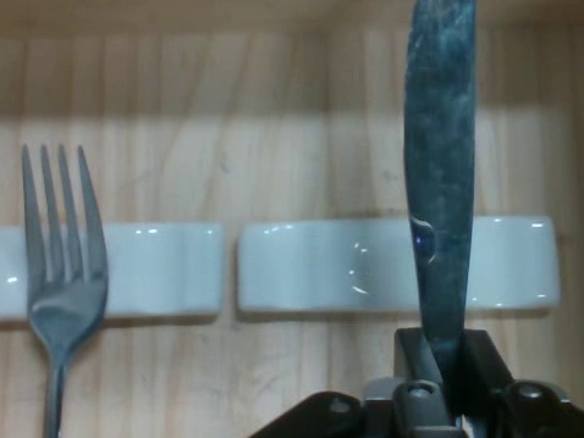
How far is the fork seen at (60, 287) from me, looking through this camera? 10.3 inches
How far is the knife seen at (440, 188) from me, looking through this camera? 6.8 inches
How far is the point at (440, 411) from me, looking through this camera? 5.1 inches
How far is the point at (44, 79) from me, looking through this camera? 11.5 inches
